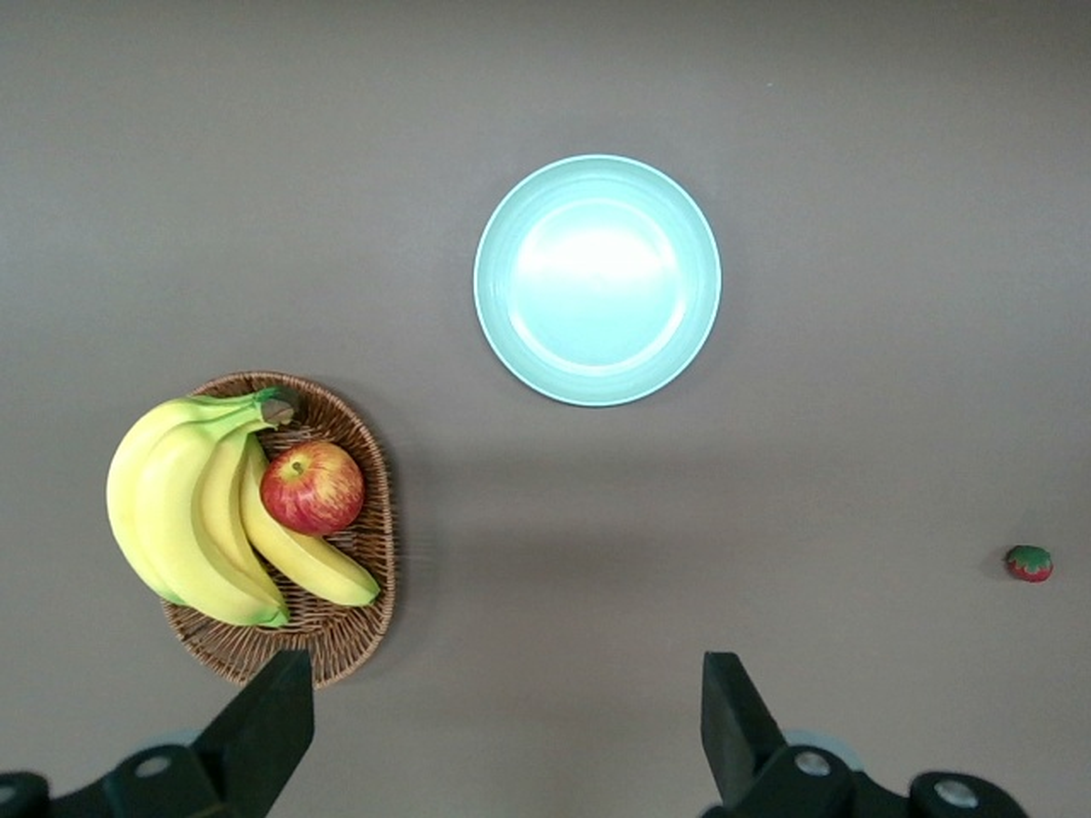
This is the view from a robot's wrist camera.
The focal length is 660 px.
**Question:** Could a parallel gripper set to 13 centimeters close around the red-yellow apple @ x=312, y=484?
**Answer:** Yes.

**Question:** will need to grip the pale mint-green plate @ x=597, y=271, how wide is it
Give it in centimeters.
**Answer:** 19.7 centimeters.

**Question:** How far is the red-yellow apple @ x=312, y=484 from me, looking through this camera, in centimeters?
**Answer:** 50.3 centimeters.

